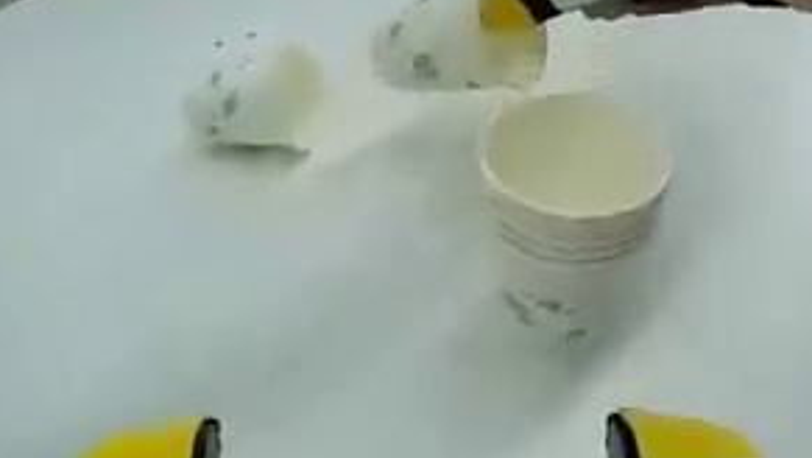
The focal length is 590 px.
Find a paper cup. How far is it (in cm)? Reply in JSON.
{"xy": [258, 99], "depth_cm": 38.7}
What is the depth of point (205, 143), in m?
0.439
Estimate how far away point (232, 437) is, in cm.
24.8
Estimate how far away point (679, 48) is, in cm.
46.9
